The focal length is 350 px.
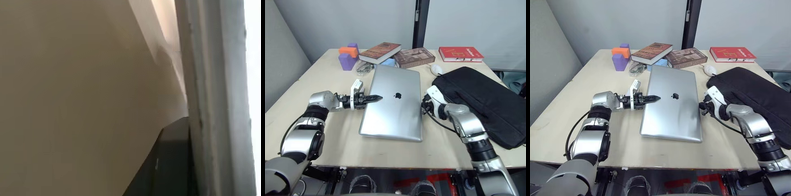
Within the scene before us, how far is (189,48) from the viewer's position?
57 mm

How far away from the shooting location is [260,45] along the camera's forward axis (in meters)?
0.053

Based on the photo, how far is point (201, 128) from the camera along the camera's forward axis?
5.7 centimetres

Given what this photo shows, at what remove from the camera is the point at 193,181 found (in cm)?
6.7

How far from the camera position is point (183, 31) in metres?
0.059
